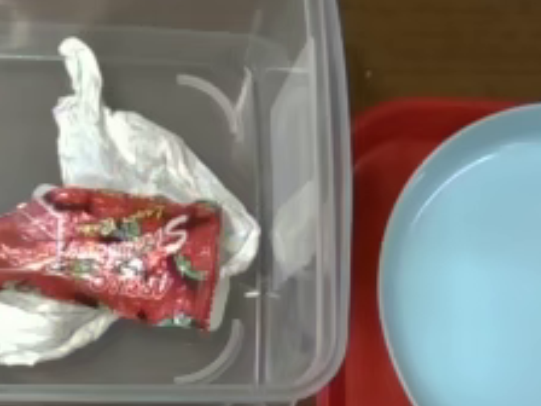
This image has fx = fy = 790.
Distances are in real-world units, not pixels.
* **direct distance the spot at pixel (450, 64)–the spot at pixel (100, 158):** 180 mm
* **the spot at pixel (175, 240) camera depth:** 318 mm
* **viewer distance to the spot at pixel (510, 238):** 367 mm
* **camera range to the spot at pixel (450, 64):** 407 mm
